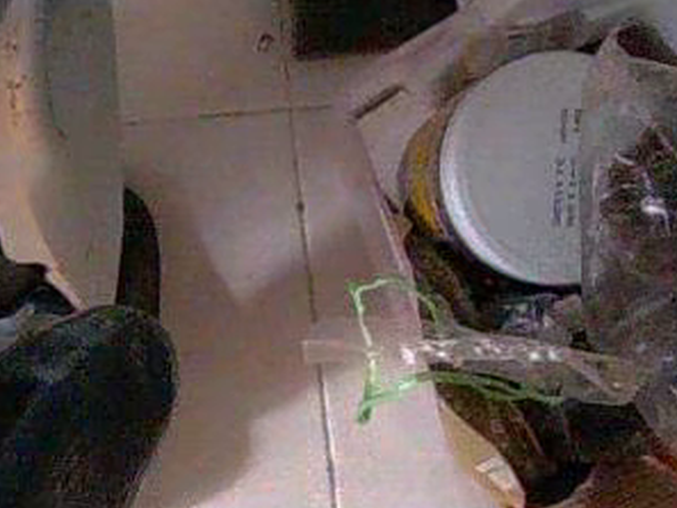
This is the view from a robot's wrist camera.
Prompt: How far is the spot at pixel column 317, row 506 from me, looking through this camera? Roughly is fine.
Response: About 55 cm.

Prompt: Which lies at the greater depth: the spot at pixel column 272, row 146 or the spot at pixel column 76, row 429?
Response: The spot at pixel column 272, row 146.

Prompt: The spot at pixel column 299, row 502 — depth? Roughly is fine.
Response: About 56 cm.

